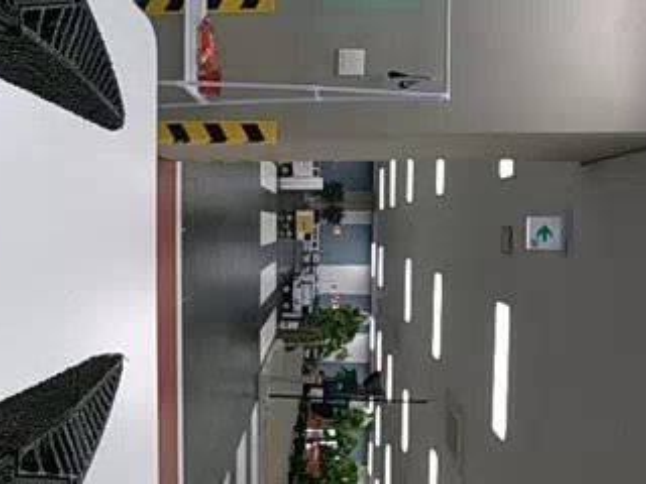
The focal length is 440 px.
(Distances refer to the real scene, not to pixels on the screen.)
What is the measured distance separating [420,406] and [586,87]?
6405 mm

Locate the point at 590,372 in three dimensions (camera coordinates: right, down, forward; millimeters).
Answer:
(1635, 800, 2757)

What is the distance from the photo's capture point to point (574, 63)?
2060 mm

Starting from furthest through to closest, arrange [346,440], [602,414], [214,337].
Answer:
1. [346,440]
2. [214,337]
3. [602,414]

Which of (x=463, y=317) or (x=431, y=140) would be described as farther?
(x=463, y=317)

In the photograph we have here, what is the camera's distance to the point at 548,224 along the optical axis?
9.901 feet

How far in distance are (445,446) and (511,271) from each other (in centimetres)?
317.7

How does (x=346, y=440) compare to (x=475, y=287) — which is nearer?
(x=475, y=287)

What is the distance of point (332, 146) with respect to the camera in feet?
7.673

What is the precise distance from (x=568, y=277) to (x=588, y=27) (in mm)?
1624

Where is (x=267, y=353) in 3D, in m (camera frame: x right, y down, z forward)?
(-0.956, 1.908, 7.411)

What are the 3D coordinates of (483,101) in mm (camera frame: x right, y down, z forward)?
(746, -657, 2077)

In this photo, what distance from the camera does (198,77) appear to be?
192.7 cm

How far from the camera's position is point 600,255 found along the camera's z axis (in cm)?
268.5

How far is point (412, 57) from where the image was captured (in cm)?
209.3

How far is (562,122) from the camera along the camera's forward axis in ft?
6.794

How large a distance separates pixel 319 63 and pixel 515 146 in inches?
44.74

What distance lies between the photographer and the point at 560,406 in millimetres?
3096

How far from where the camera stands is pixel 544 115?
81.57 inches

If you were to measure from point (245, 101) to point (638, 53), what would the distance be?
1.810 meters

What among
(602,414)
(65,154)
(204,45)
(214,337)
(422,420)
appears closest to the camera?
(65,154)

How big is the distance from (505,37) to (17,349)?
2.286m
